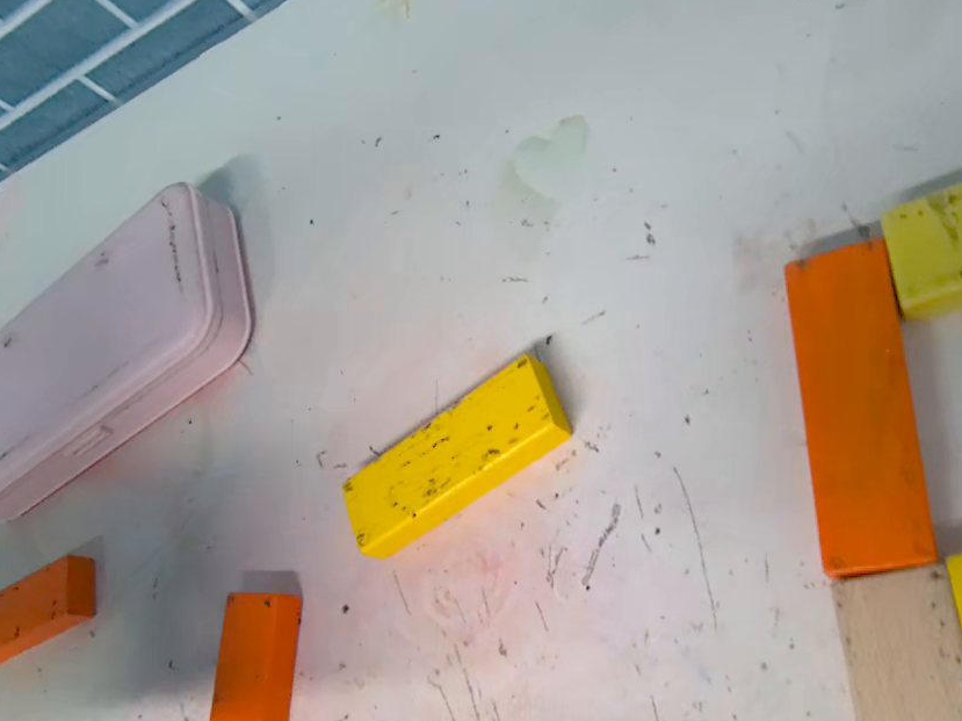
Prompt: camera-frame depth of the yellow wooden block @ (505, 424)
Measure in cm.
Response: about 27.7 cm

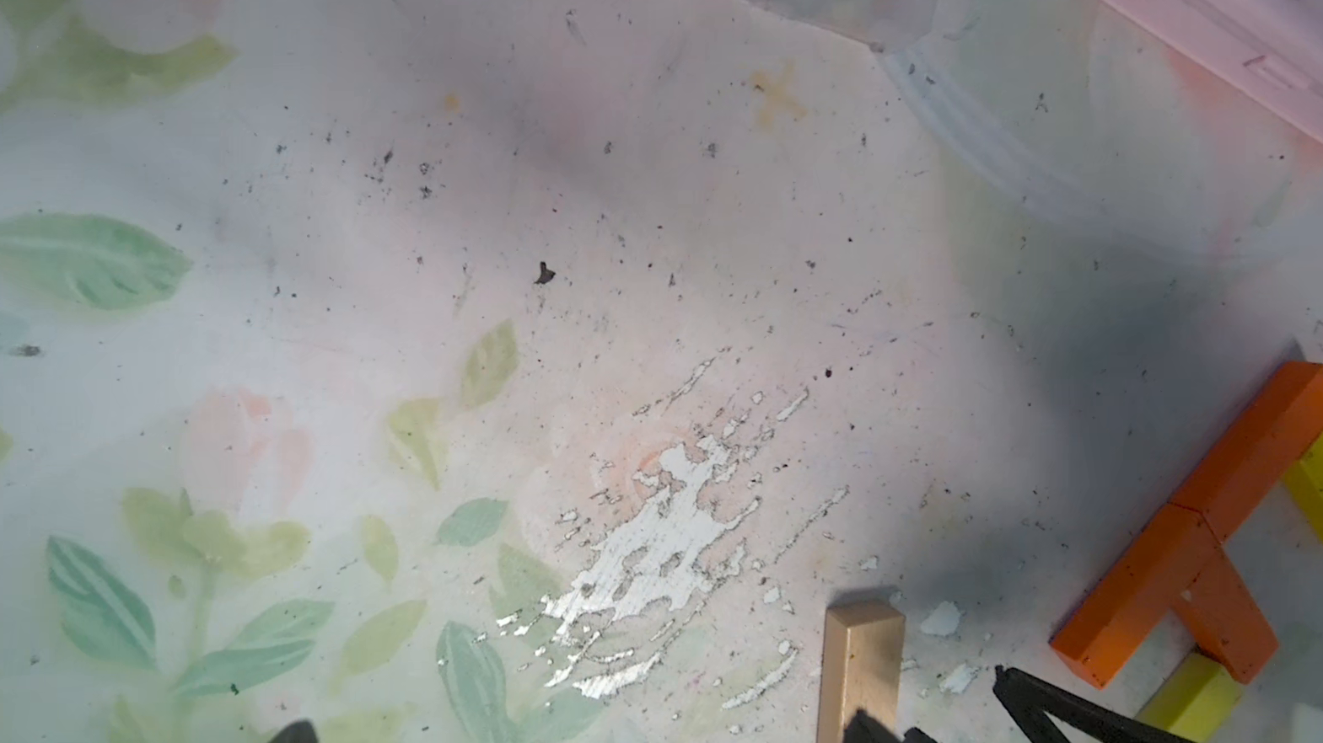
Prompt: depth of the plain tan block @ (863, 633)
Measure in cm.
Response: about 24.4 cm

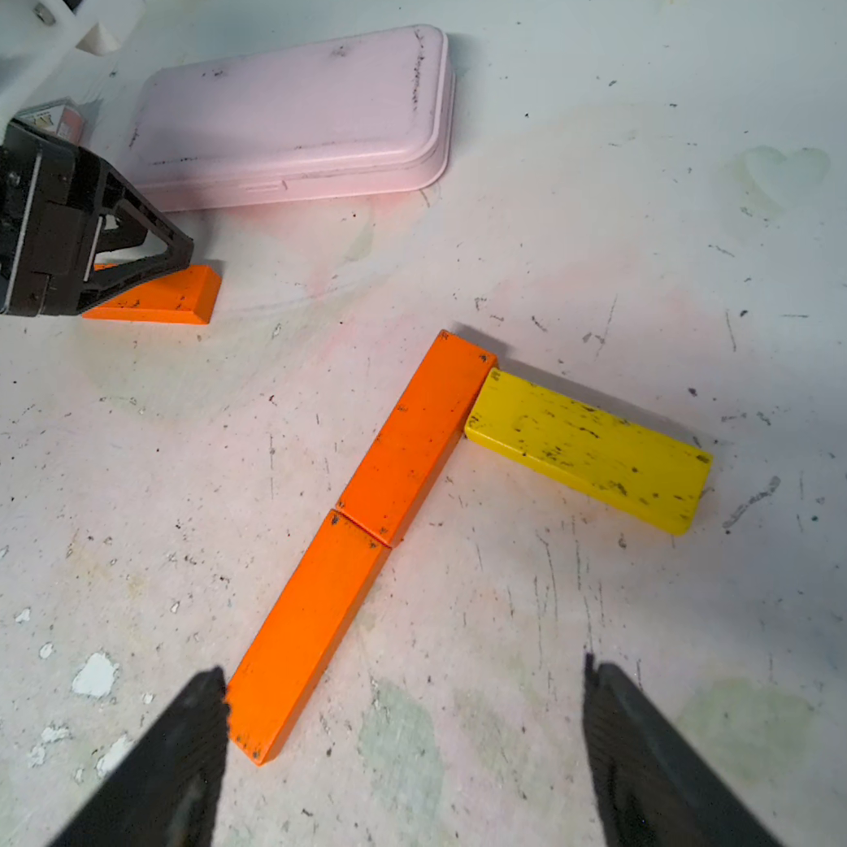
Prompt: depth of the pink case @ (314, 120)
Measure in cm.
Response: about 29.8 cm

